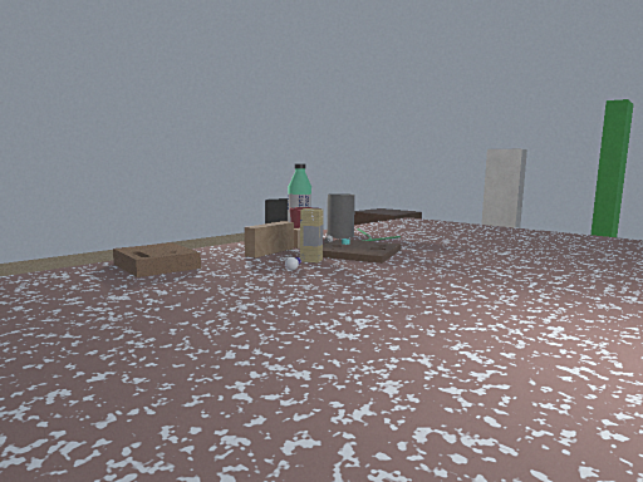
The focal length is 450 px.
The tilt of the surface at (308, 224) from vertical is 0 deg.
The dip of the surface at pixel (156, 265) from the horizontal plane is 89 deg.
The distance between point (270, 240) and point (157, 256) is 25.3 centimeters.
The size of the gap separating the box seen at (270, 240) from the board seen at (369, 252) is 6.9 centimeters.
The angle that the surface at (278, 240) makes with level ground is 90 deg.
